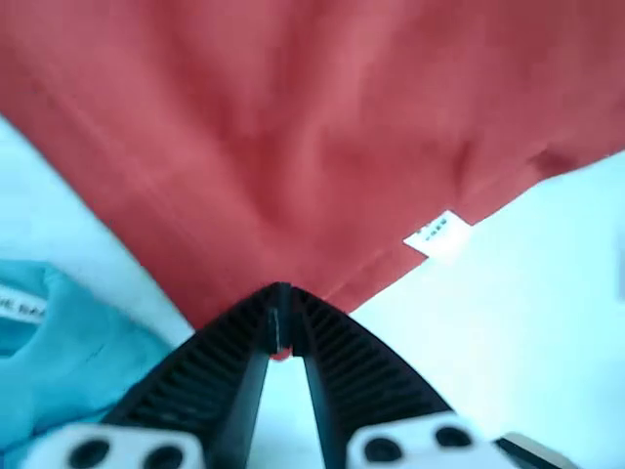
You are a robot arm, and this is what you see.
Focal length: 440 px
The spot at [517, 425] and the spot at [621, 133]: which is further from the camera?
The more distant is the spot at [517, 425].
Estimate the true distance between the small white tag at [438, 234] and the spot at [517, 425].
I'd say 88 mm.
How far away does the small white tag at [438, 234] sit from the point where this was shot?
Somewhere near 135 mm.
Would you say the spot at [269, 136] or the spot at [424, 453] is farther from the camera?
The more distant is the spot at [269, 136].
